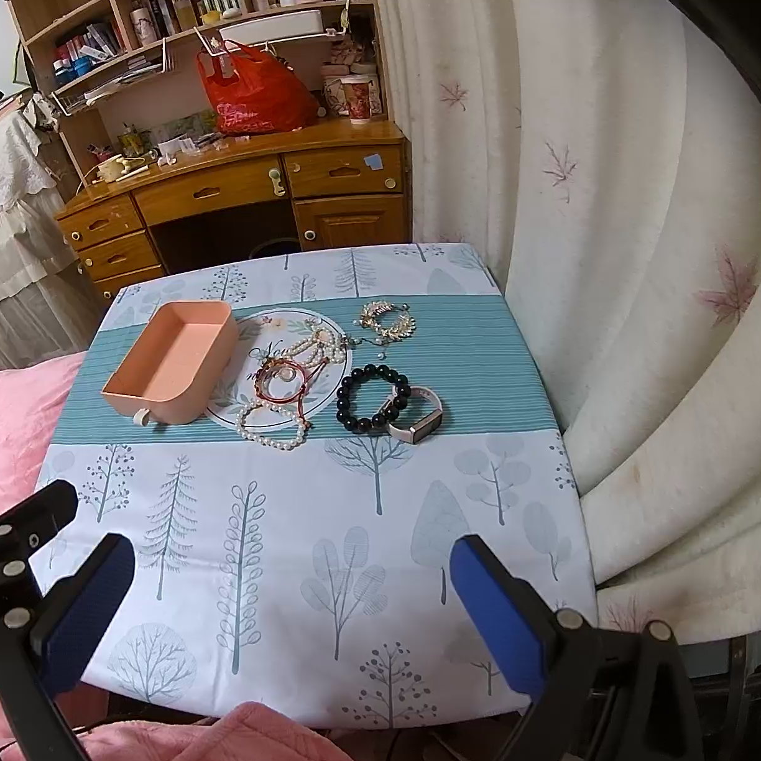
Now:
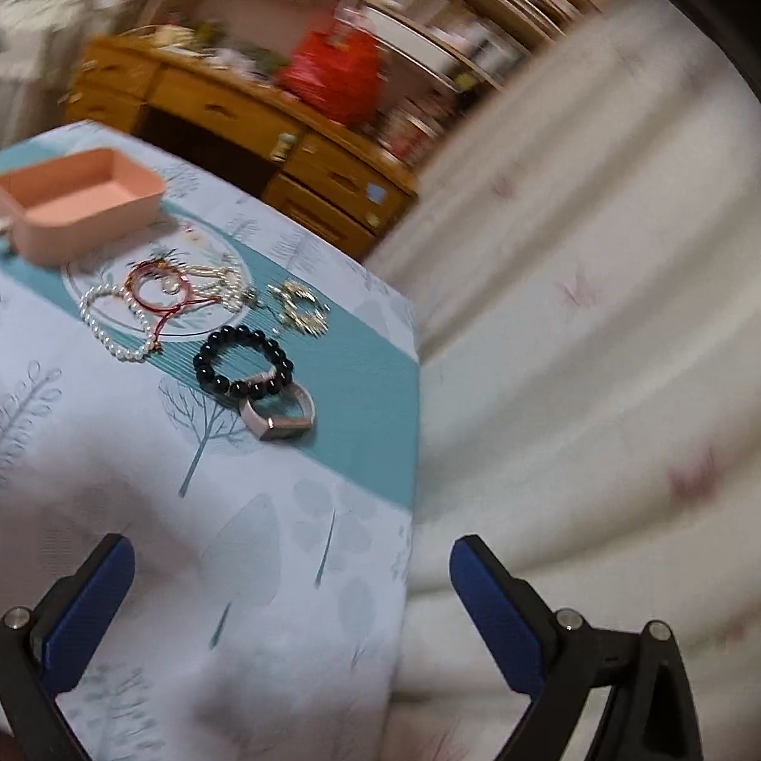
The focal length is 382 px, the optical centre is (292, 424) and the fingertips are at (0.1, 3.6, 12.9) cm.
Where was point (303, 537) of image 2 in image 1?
[477, 494]
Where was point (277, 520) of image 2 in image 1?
[452, 493]
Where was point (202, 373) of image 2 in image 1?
[348, 424]
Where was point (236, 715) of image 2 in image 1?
[476, 646]
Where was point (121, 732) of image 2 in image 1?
[398, 692]
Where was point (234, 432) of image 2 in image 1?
[393, 449]
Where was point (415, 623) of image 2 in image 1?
[590, 517]
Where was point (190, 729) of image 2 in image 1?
[445, 671]
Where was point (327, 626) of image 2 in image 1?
[522, 550]
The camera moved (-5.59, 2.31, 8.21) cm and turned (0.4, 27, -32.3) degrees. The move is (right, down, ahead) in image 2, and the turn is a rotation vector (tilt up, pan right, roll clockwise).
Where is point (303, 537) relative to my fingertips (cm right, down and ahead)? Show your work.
In image 1: (477, 494)
Lens distortion: too large to triangulate
Depth ≈ 29.0 cm
Right of the camera ≈ 0.8 cm
Down from the camera ≈ 8.8 cm
From the fingertips = (right, down, depth) − fingertips = (0.8, 8.8, 29.0) − (0.1, 3.6, 12.9) = (0.7, 5.2, 16.1) cm
Between the fingers? no
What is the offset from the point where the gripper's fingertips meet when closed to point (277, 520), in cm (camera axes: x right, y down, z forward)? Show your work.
In image 1: (452, 493)
Lens distortion: too large to triangulate
Depth ≈ 28.6 cm
Right of the camera = (x − centre x) × depth / focal length = (277 − 292) × 28.6 / 382 = -1.1 cm
Down from the camera = (y − centre y) × depth / focal length = (520 − 424) × 28.6 / 382 = 7.2 cm
From the fingertips = (right, down, depth) − fingertips = (-1.1, 7.2, 28.6) − (0.1, 3.6, 12.9) = (-1.2, 3.6, 15.7) cm
Between the fingers? no
